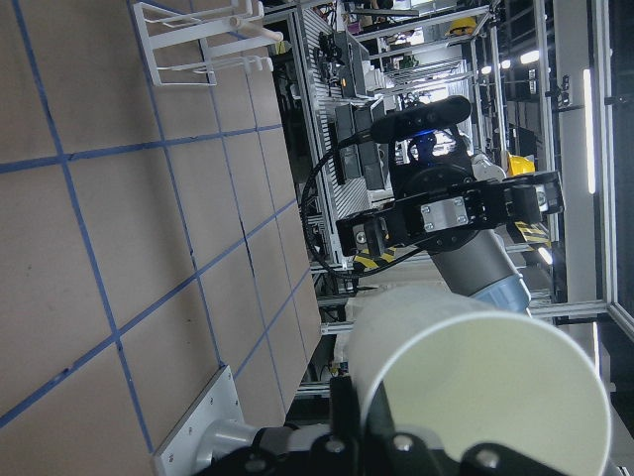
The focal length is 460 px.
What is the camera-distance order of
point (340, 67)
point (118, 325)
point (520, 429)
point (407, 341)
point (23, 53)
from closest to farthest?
point (407, 341), point (520, 429), point (23, 53), point (118, 325), point (340, 67)

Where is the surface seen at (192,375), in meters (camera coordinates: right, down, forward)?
(-0.219, 0.233, 0.791)

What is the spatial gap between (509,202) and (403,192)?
94mm

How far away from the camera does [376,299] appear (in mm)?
208

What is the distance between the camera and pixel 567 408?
169 millimetres

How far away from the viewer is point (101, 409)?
57.9 cm

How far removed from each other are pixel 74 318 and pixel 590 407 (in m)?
0.558

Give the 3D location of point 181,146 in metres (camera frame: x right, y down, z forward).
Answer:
(-0.255, -0.173, 0.848)

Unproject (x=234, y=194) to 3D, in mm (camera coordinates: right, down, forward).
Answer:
(-195, -103, 1050)

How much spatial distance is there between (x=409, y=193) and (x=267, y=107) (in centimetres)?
105.9

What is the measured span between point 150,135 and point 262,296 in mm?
509

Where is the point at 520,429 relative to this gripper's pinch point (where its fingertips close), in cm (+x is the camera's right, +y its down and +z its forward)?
(6.8, 1.9, 2.4)

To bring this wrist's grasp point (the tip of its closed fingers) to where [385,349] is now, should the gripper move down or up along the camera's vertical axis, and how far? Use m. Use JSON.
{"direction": "up", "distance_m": 0.022}

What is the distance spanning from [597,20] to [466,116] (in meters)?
1.253

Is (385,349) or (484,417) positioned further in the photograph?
(484,417)

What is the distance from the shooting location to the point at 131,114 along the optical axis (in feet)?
2.339

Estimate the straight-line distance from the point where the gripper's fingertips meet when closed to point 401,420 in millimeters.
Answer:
54

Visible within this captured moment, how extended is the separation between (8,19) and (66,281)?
30.3 cm

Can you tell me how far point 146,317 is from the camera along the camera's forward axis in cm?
68.9

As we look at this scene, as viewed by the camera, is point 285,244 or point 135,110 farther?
point 285,244

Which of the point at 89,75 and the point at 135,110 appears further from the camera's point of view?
the point at 135,110

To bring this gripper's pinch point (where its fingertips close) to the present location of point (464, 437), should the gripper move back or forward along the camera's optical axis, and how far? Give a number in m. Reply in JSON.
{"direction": "forward", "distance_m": 0.035}

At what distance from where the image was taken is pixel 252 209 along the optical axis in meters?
1.137

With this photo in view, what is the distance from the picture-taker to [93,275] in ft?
1.955

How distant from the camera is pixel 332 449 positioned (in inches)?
4.34

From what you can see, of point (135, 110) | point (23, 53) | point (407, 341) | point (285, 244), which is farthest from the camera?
point (285, 244)

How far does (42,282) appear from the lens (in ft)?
1.695
